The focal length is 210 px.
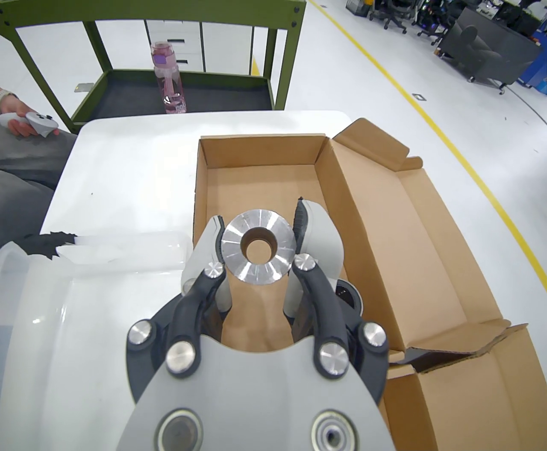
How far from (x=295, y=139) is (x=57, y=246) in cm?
33.9

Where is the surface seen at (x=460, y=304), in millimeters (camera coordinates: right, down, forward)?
(314, 142, 308)

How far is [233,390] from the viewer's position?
0.051m

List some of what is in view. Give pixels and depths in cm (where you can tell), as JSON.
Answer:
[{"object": "pink bottle", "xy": [169, 78], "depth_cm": 62.4}, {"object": "silver metal disc", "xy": [259, 253], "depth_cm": 30.3}, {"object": "green cart", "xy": [189, 92]}]

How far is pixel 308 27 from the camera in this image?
2465mm

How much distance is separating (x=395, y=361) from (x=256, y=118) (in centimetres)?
47.2

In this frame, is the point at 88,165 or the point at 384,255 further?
the point at 88,165

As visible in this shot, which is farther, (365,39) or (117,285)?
(365,39)

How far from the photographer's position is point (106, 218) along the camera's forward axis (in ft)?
1.042

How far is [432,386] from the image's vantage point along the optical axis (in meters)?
0.184

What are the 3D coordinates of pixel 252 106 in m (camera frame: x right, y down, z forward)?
(-0.060, -0.428, 0.784)

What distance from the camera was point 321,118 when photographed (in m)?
0.471

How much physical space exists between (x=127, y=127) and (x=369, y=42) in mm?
3303

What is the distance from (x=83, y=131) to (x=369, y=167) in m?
0.576

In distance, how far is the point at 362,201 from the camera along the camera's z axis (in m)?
0.289

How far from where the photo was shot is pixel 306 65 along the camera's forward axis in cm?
191.8

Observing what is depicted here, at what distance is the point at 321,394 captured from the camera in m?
0.051

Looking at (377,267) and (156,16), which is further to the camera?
(156,16)
